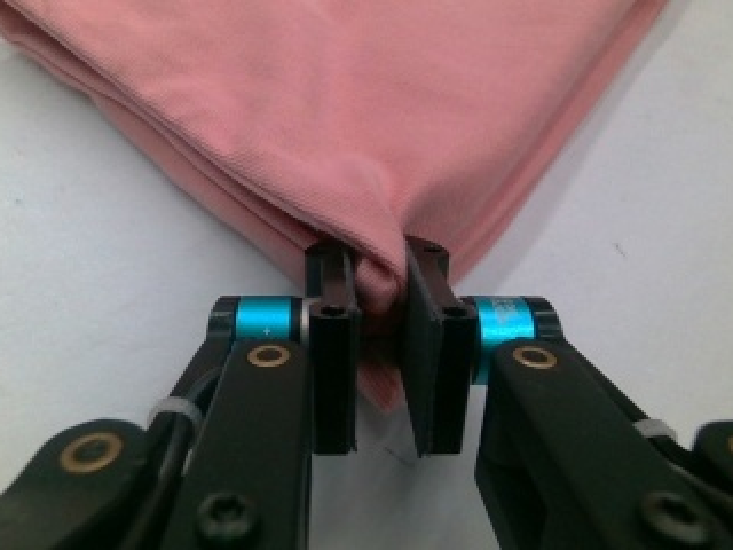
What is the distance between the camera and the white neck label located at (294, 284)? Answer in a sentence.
I don't see any white neck label in this image.
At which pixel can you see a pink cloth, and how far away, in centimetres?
(347, 127), 11.6 centimeters
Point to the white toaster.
I'd need a view that shows the white toaster, and this one doesn't.
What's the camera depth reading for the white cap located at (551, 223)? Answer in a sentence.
I don't see the white cap anywhere in the frame.
